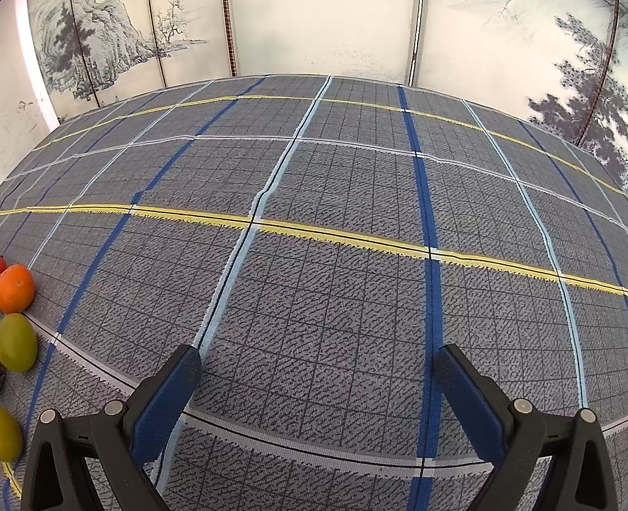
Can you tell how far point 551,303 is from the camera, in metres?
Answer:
approx. 0.12 m
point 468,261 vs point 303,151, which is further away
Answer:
point 303,151
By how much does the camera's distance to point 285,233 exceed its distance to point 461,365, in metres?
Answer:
approx. 0.07 m
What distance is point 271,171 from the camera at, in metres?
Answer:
approx. 0.20 m
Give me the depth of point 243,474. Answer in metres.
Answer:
approx. 0.08 m
